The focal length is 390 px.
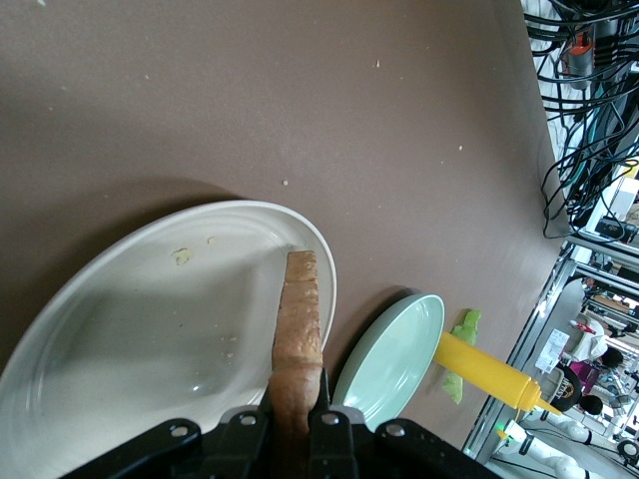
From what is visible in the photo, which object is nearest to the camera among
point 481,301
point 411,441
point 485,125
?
point 411,441

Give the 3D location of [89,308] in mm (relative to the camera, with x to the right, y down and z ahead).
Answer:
(-102, 28, 168)

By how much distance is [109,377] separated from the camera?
7.48 inches

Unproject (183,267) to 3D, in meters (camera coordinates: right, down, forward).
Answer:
(-0.072, 0.012, 0.199)

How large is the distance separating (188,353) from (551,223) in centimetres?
93.3

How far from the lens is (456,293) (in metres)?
0.580

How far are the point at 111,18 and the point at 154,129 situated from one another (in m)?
0.043

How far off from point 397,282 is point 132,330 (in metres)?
0.284

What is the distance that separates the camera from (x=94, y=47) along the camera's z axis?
14.3cm

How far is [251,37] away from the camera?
18.7 centimetres

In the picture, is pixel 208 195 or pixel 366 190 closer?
pixel 208 195

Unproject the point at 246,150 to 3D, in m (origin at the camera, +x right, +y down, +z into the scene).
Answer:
(-0.042, -0.051, 0.210)

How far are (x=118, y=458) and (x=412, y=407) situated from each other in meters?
0.613

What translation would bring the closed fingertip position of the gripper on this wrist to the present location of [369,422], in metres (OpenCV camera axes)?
(0.069, 0.160, 0.315)

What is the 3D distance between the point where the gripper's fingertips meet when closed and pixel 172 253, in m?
0.089

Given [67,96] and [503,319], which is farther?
[503,319]

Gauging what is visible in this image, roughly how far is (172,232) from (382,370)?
1.188 ft

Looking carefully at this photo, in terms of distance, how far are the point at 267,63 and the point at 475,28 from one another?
0.229 m

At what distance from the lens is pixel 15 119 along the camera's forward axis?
5.31 inches

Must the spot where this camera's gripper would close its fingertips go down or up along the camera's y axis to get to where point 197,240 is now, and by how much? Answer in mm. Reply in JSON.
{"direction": "up", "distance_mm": 64}

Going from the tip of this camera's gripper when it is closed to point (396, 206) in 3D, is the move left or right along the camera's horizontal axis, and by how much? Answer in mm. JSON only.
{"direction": "right", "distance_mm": 77}

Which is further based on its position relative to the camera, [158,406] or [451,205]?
[451,205]

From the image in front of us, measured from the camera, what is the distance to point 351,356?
0.385 meters

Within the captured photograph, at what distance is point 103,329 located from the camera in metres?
0.178

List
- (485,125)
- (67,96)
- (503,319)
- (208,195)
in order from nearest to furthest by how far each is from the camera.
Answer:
1. (67,96)
2. (208,195)
3. (485,125)
4. (503,319)

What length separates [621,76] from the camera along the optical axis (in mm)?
597

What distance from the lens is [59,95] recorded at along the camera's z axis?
0.463ft
